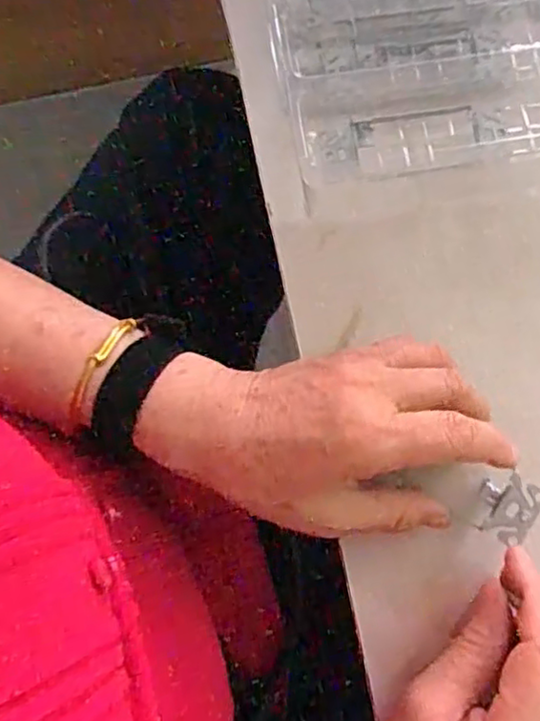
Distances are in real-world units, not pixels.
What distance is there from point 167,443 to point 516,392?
0.19 meters

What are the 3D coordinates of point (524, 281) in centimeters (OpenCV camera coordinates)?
(15.3, -4.8, 36.3)

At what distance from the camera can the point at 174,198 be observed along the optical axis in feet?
1.40

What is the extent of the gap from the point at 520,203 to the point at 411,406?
158 mm

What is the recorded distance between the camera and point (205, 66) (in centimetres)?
35.8

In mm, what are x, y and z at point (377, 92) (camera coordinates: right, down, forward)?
(64, -155, 360)

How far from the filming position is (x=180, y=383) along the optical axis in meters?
0.33

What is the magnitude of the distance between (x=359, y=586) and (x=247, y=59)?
0.30m

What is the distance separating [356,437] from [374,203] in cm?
15.1

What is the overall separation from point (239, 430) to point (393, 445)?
0.232 feet

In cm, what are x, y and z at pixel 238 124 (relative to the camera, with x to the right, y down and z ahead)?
(-1.6, -14.2, 39.0)

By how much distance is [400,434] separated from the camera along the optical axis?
0.29 meters

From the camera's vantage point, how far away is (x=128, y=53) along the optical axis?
1.144 ft

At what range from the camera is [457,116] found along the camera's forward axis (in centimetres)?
35.1

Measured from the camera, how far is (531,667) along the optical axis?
26.0 cm

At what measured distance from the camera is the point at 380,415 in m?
0.29

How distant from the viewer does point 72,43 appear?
0.34 m
